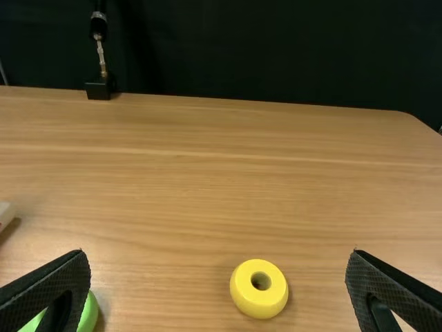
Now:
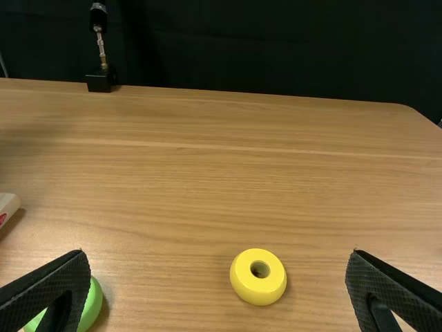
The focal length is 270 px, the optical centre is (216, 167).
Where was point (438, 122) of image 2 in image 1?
[439, 129]
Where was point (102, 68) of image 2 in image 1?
[102, 76]
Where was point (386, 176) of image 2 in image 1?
[387, 183]
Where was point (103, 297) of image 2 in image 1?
[99, 310]
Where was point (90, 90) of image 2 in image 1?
[89, 97]
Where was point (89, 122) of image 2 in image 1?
[88, 129]
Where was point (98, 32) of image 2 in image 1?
[98, 41]
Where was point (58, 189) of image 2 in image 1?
[55, 197]
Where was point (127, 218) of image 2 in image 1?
[125, 228]
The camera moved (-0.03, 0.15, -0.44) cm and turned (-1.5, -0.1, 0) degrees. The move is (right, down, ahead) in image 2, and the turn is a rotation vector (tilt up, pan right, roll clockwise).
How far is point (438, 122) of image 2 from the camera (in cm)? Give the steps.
Match in image 1: (439, 129)
Lens distortion: small
Corrected for the turn = (439, 129) rotated by (1.5, 0.1, 0) degrees = (441, 122)
Shift in x = 441 - 438 = 3 px, too small to triangulate
Depth by eye ≈ 72.8 cm
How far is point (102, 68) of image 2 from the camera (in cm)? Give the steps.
Match in image 1: (102, 76)
Lens distortion: small
Corrected for the turn = (102, 76) rotated by (1.5, 0.1, 0) degrees = (102, 68)
Shift in x = 102 - 102 = 0 px, too small to triangulate
Depth by eye ≈ 57.0 cm
